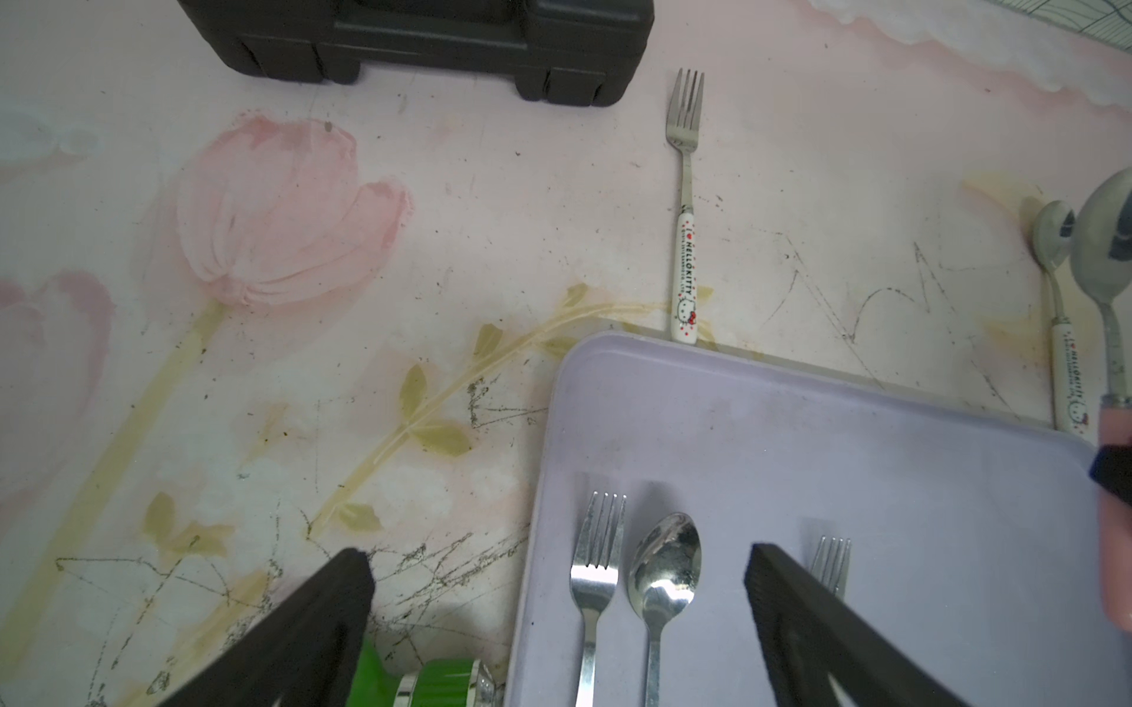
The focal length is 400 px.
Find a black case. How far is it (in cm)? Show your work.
Location: (568, 48)
Opposite edges: (217, 53), (642, 53)
Span in pixels = 642 - 217 = 425 px
True span ~ 22.4 cm
Depth = focal length * true span / span in pixels = 400 * 22.4 / 425 = 21.1 cm
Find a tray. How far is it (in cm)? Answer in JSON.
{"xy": [961, 499], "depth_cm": 24.8}
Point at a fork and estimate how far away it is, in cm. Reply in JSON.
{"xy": [681, 131], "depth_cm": 27.5}
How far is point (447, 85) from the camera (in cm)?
25.0
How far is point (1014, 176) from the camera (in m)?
0.331
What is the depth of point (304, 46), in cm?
20.2
